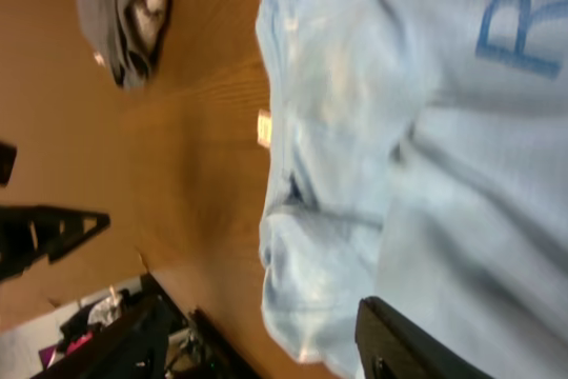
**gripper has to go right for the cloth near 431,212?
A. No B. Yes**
B.

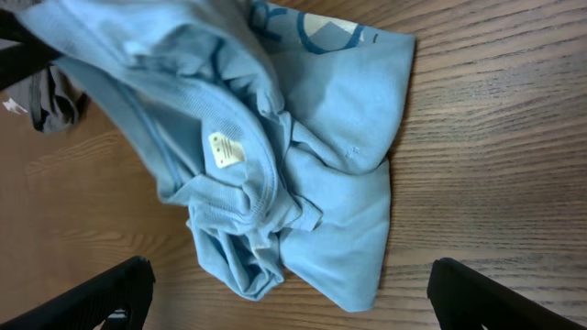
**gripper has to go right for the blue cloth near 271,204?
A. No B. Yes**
A.

